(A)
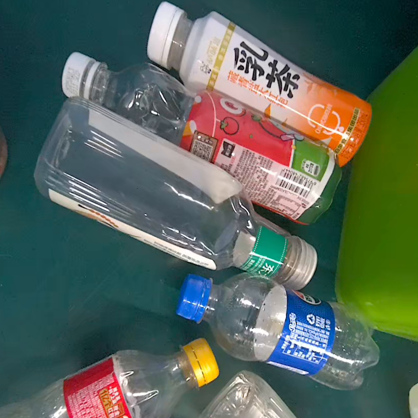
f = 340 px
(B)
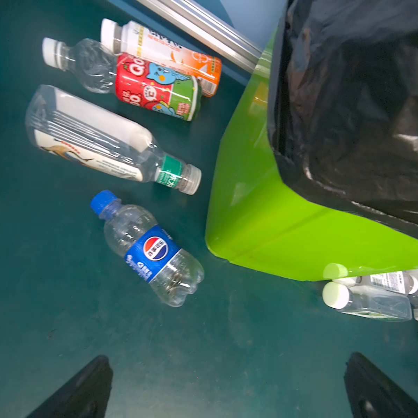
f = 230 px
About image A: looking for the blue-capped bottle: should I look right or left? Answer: right
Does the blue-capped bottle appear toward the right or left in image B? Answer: left
